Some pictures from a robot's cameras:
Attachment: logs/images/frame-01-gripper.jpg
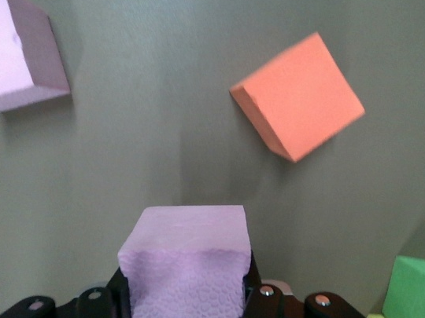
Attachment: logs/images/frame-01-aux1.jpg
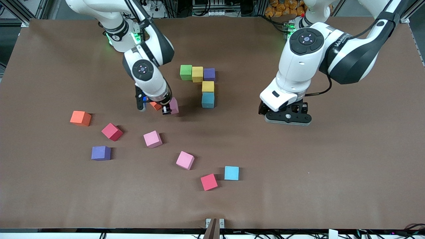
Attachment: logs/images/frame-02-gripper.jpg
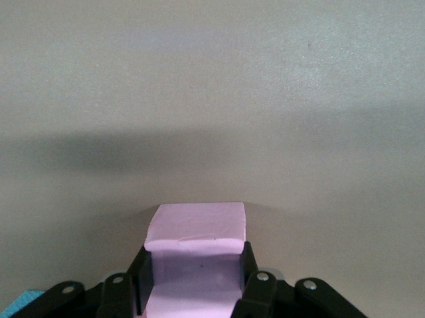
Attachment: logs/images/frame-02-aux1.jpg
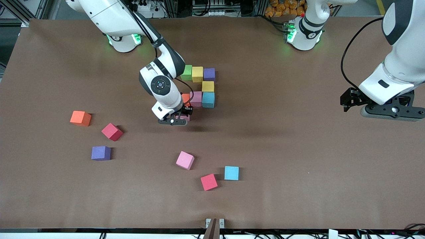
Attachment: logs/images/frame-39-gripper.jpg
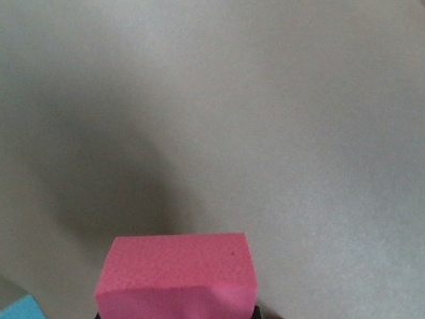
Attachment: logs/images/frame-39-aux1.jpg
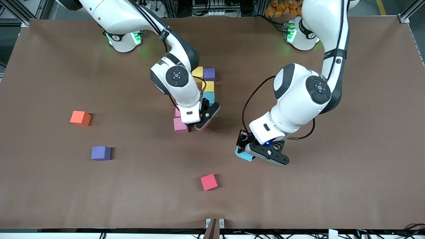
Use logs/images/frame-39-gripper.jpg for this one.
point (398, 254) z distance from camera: 29 centimeters.
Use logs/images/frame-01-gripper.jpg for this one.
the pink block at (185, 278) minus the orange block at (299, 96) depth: -7 centimeters.
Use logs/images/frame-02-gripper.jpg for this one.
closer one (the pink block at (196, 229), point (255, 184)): The pink block at (196, 229).
